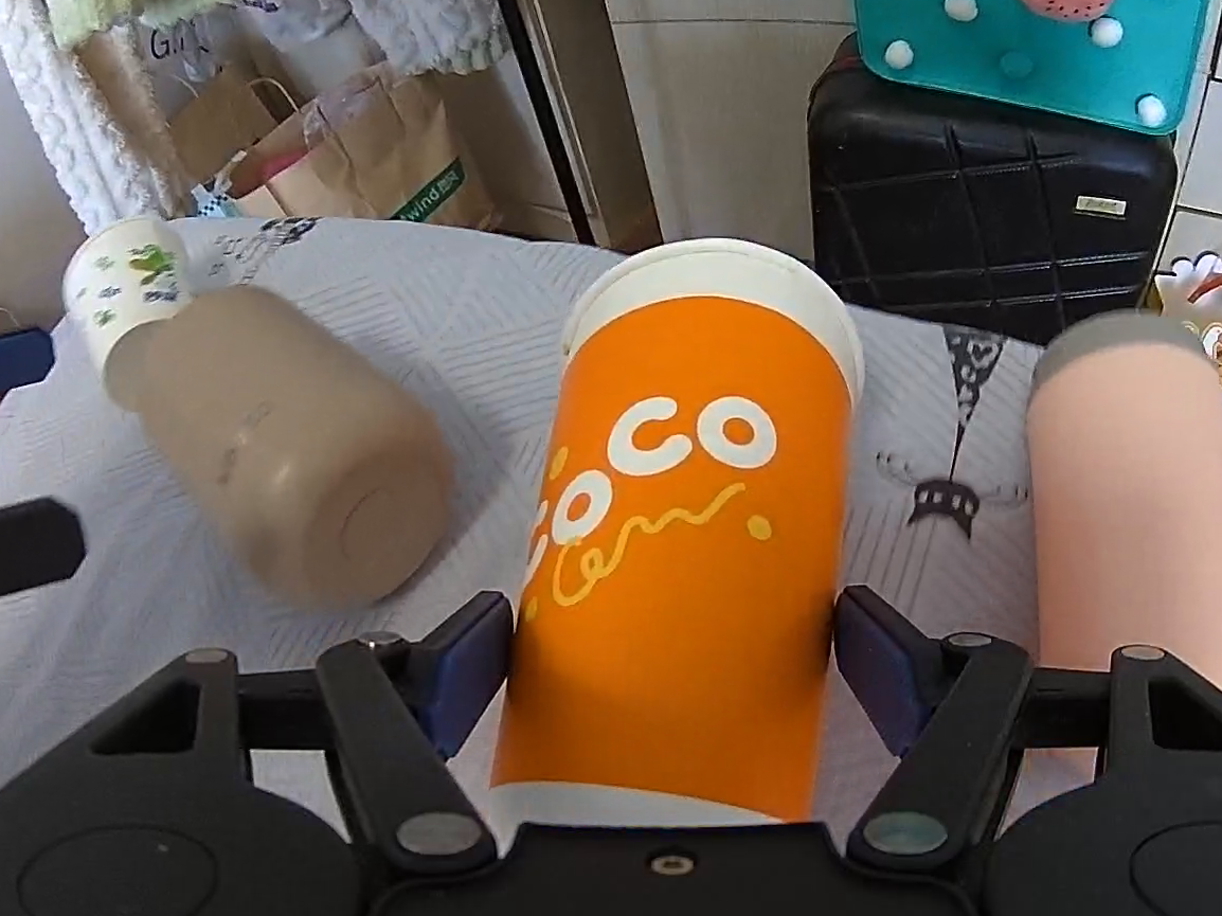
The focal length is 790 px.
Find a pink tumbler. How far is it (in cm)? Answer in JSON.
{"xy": [1143, 496], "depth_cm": 16.0}
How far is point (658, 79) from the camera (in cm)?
91.2
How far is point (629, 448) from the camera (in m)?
0.138
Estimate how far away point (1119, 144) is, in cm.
56.8
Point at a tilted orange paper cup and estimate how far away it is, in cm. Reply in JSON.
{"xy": [681, 569], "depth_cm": 12.4}
